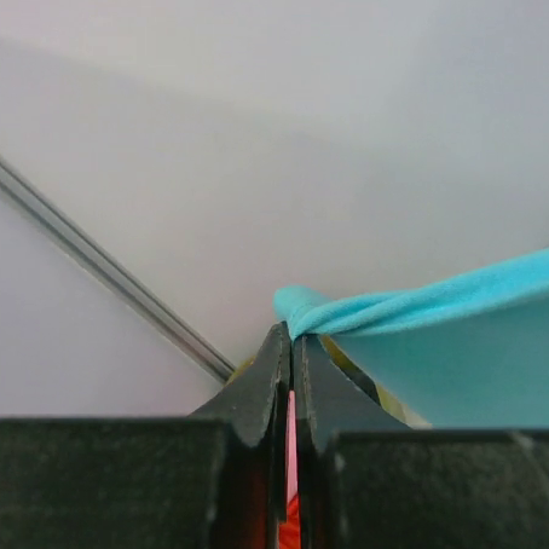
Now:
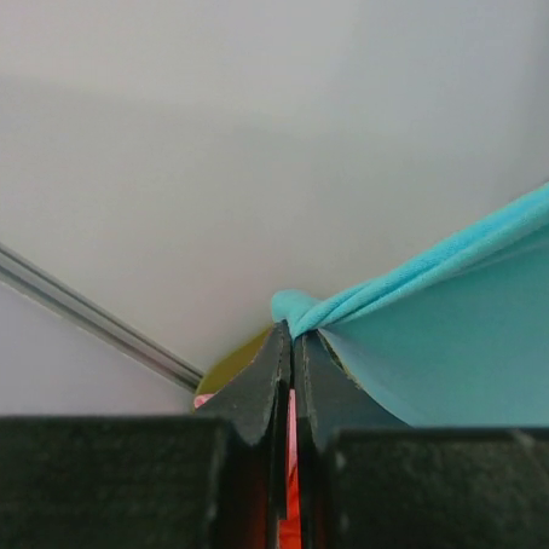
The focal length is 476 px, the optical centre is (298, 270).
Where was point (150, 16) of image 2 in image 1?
[231, 23]
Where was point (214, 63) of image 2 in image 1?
[283, 72]
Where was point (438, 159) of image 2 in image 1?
[488, 185]
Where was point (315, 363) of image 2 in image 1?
on the gripper
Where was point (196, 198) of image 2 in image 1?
[250, 197]
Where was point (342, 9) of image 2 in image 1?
[411, 32]
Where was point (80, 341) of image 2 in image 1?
[126, 317]
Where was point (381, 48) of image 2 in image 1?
[444, 73]
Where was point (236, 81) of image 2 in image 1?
[301, 91]
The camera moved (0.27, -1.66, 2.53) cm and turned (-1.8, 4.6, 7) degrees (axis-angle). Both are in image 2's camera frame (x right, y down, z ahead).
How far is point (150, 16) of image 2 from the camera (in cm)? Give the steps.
Same point in image 1: (231, 23)
Lens distortion: small
Corrected for the turn = (231, 23) rotated by (1.8, -4.6, -7) degrees = (158, 12)
Shift in x = 158 − 150 = 8 px, too small to triangulate
Depth by eye ≈ 53.2 cm
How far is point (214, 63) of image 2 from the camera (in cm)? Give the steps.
Same point in image 1: (283, 72)
Lens distortion: small
Corrected for the turn = (283, 72) rotated by (1.8, -4.6, -7) degrees = (219, 58)
Shift in x = 219 − 214 = 5 px, too small to triangulate
Depth by eye ≈ 57.9 cm
